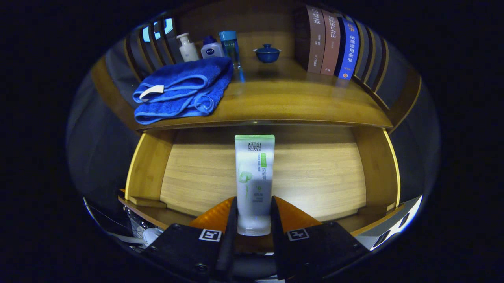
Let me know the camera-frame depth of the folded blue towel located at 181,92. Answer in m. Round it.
about 0.16 m
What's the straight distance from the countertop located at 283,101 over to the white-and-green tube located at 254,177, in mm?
about 140 mm
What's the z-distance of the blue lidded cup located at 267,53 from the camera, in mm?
about 236 mm
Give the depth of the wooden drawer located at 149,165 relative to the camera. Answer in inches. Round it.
about 8 in
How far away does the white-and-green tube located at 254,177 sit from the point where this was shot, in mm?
about 116 mm
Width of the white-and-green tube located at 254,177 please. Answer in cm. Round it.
about 3 cm
